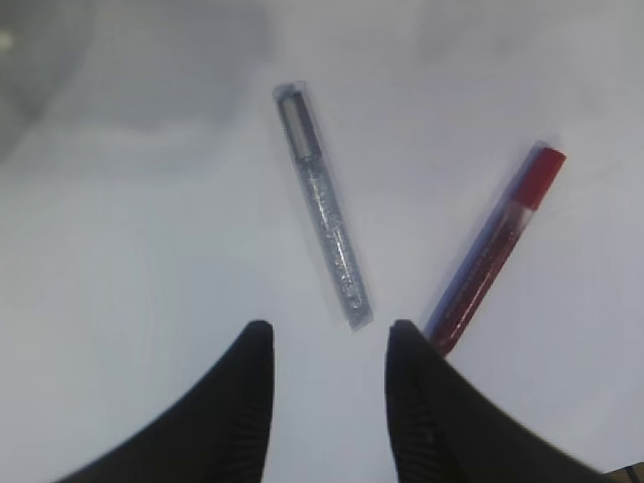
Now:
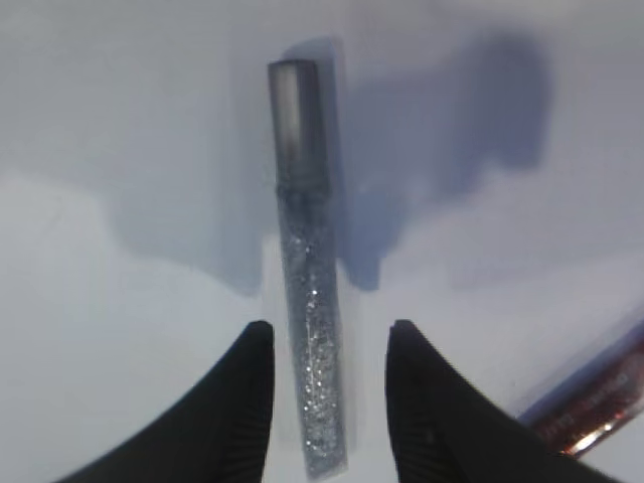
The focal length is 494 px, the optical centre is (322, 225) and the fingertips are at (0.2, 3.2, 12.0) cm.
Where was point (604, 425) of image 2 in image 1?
[505, 247]
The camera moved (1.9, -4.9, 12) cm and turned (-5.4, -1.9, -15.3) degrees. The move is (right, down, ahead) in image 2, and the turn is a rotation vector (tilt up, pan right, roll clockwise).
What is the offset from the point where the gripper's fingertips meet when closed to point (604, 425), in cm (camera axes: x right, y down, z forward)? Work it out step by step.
Match in image 1: (505, 247)
Lens distortion: small
Corrected for the turn = (505, 247) rotated by (5.4, 1.9, 15.3) degrees = (517, 251)
Disparity in y = 251 - 425 = -174 px
Pixels from centre = 251 - 225 = 26 px
Depth = (focal length · move down - pixels from centre · move ahead) / disparity = (494 · (-4.9) - 26 · 12) / (-174) = (-2420.6 - 312) / (-174) = -2732.6 / (-174) = 15.7 cm
Right of the camera = (x - centre x) · depth / focal length = (604 - 322) · 15.7 / 494 = 9.0 cm
Down from the camera = (y - centre y) · depth / focal length = (425 - 225) · 15.7 / 494 = 6.4 cm
Offset = (right, down, depth) - fingertips = (9.0, 6.4, 15.7) - (0.2, 3.2, 12.0) = (8.8, 3.2, 3.7) cm
Between the fingers? no
